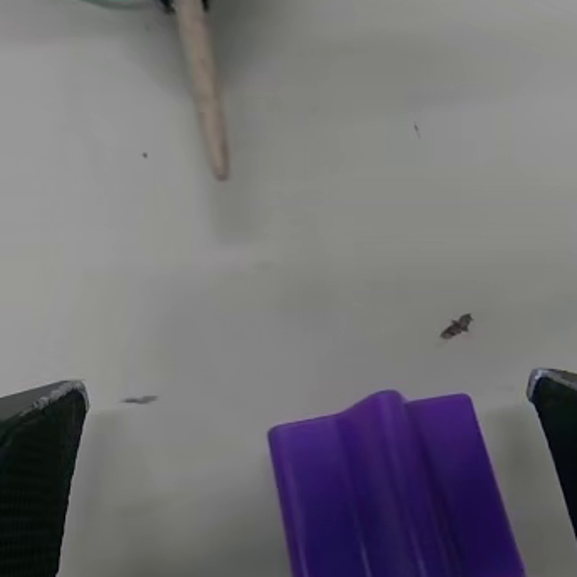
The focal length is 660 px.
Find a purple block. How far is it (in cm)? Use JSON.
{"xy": [393, 500], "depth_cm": 8.6}
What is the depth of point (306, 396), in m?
0.114
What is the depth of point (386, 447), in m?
0.089
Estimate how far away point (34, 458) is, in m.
0.080
